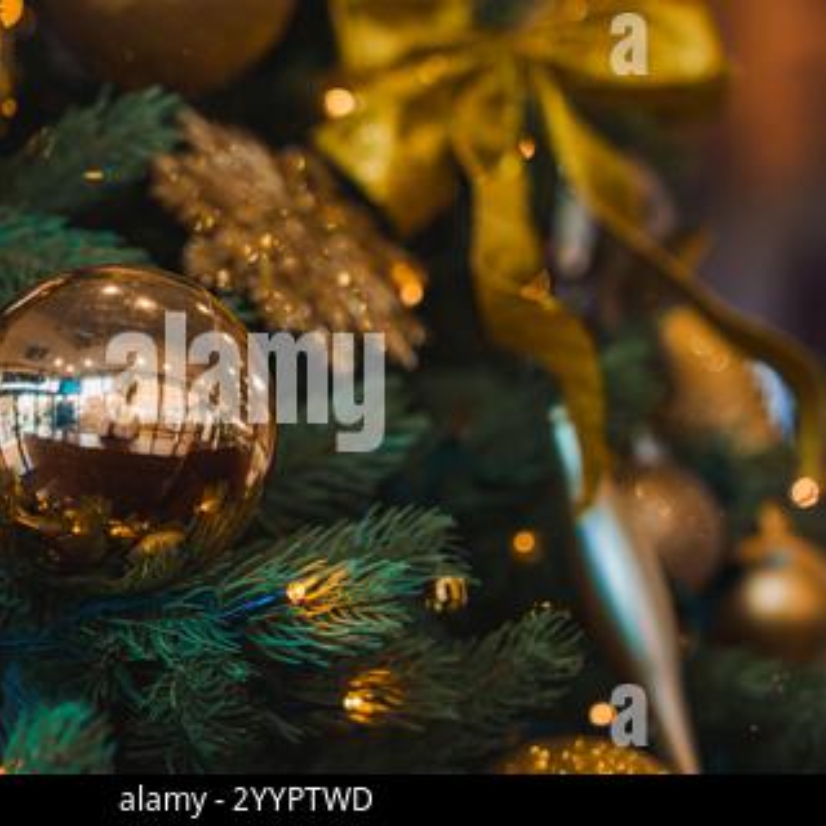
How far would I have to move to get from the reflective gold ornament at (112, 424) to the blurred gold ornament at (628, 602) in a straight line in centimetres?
Best guess: 21.4 centimetres.

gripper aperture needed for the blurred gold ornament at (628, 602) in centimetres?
Around 2.7 centimetres, I'd say.

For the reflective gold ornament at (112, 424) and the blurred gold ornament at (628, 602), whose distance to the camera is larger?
The blurred gold ornament, it's more distant.

